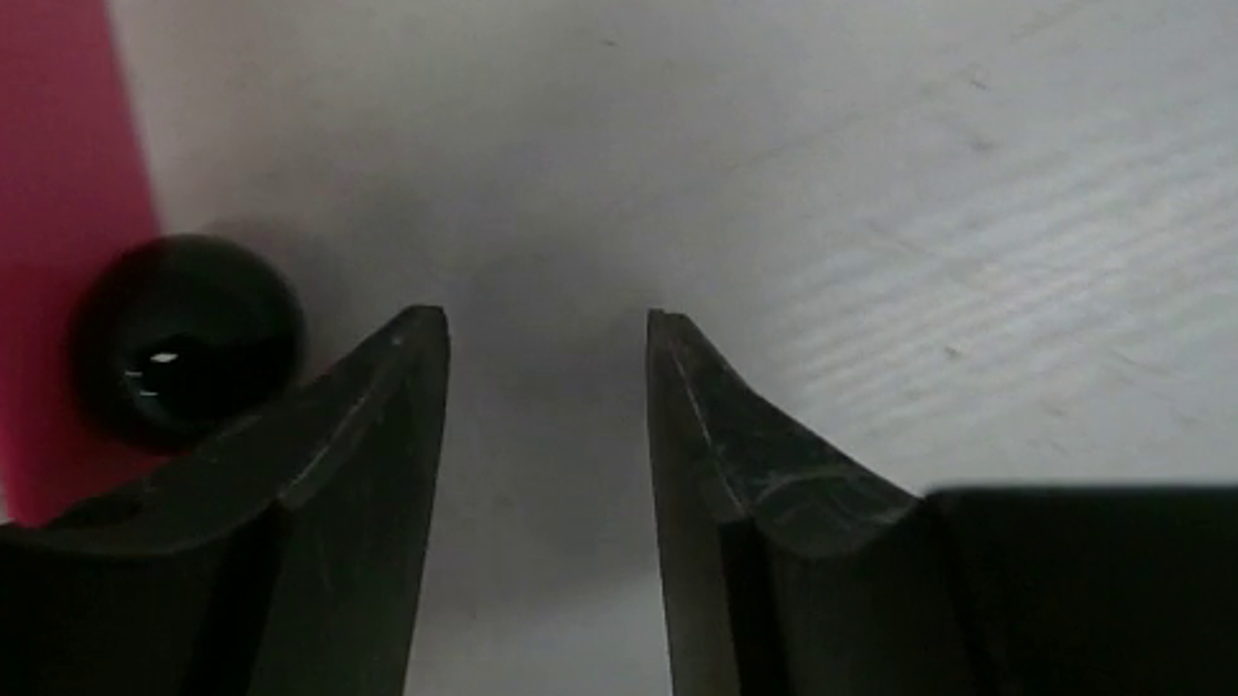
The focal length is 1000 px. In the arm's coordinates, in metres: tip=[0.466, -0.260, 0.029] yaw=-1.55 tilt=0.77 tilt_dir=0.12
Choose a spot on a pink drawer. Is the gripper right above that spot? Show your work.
Pink drawer: pixel (3, 110)
Spot straight below the gripper: (550, 322)
Offset right in the image ≈ -0.064 m
Offset up in the image ≈ 0.033 m
Image right, in the arm's axes = (cos(yaw), sin(yaw)) = (cos(-1.55), sin(-1.55)) = (0.021, -1.000)
Image up, in the arm's axes = (-sin(yaw), cos(yaw)) = (1.000, 0.021)
Move = offset right × image right + offset up × image up = -0.064 × (0.021, -1.000) + 0.033 × (1.000, 0.021) = (0.032, 0.065) m
Target = tip + move = (0.466, -0.260) + (0.032, 0.065) = (0.498, -0.195) m
Distance to move = √(0.032² + 0.065²) = 0.072 m
Lined up (within 0.02 m)? 0.072 ≥ 0.02, so no
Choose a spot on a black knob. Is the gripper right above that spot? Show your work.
Black knob: pixel (182, 342)
Spot straight below the gripper: (550, 322)
Offset right in the image ≈ -0.043 m
Offset up in the image ≈ 0.003 m
Image right, in the arm's axes = (cos(yaw), sin(yaw)) = (cos(-1.55), sin(-1.55)) = (0.021, -1.000)
Image up, in the arm's axes = (-sin(yaw), cos(yaw)) = (1.000, 0.021)
Move = offset right × image right + offset up × image up = -0.043 × (0.021, -1.000) + 0.003 × (1.000, 0.021) = (0.002, 0.043) m
Target = tip + move = (0.466, -0.260) + (0.002, 0.043) = (0.468, -0.217) m
Distance to move = √(0.002² + 0.043²) = 0.043 m
Lined up (within 0.02 m)? 0.043 ≥ 0.02, so no
